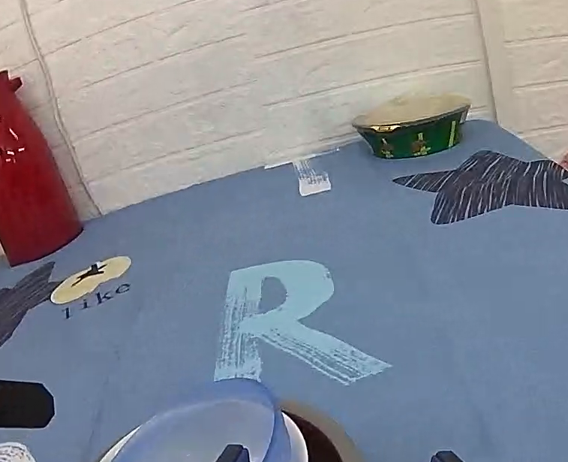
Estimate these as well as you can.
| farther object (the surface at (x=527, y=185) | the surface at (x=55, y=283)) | The surface at (x=55, y=283) |
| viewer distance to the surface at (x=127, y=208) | 36.5 in |
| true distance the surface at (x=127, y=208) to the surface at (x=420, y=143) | 19.4 in |
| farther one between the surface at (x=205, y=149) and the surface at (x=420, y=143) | The surface at (x=205, y=149) |
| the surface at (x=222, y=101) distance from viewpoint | 34.4 in |
